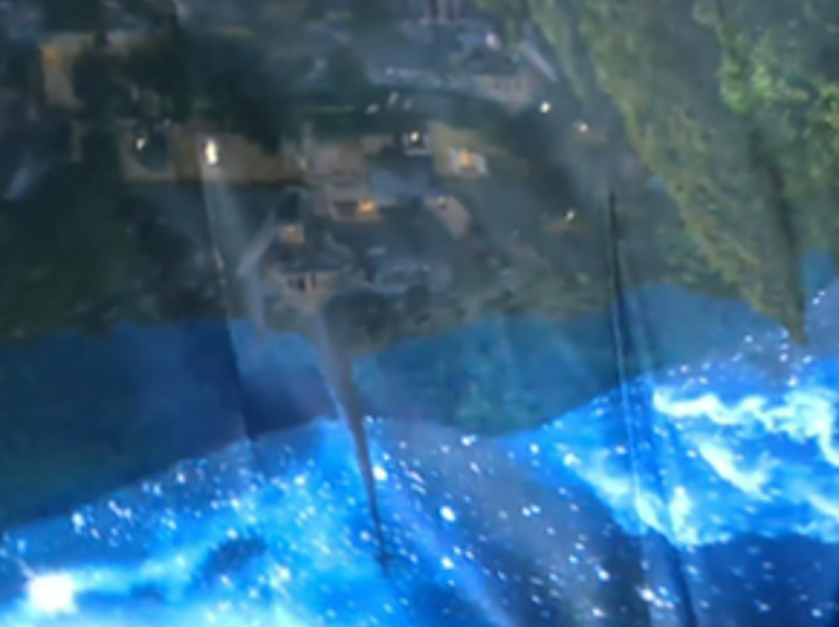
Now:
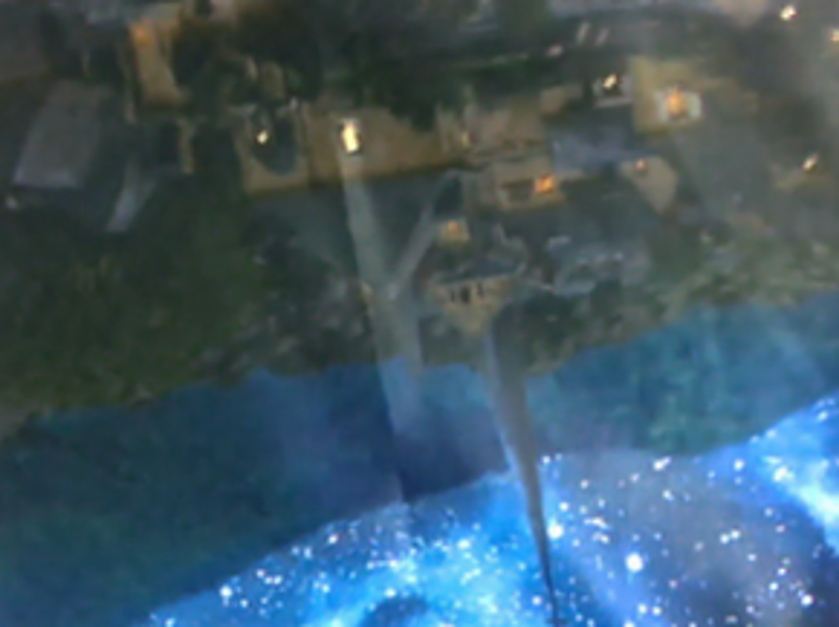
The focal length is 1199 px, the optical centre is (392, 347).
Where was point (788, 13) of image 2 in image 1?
[545, 107]
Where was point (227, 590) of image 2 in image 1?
[79, 519]
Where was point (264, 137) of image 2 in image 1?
[142, 143]
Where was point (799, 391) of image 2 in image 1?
[579, 390]
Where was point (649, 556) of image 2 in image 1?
[460, 512]
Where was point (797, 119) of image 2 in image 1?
[557, 183]
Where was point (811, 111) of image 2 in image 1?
[568, 179]
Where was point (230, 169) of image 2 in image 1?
[111, 162]
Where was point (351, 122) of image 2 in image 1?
[213, 142]
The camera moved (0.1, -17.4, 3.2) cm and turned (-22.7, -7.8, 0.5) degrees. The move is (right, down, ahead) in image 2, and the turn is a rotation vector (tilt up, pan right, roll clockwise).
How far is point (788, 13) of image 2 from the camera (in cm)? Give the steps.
Match in image 1: (545, 107)
Lens distortion: small
With the camera's turn undone = (545, 107) rotated by (22.7, 7.8, -0.5) degrees = (758, -483)
Disparity in y = -483 - 13 = -496 px
Pixels from centre = -483 - 347 = -830 px
Depth = (focal length * move down - pixels from centre * move ahead) / disparity = (1199 * (-17.4) - (-830) * 3.2) / (-496) = (-20862.6 - (-2656)) / (-496) = -18206.6 / (-496) = 36.7 cm
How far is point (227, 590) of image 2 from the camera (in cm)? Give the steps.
Match in image 1: (79, 519)
Lens distortion: small
With the camera's turn undone = (79, 519) rotated by (22.7, 7.8, -0.5) degrees = (245, 39)
Disparity in y = 39 - 590 = -551 px
Pixels from centre = 39 - 347 = -308 px
Depth = (focal length * move down - pixels from centre * move ahead) / disparity = (1199 * (-17.4) - (-308) * 3.2) / (-551) = (-20862.6 - (-985.6)) / (-551) = -19877 / (-551) = 36.1 cm
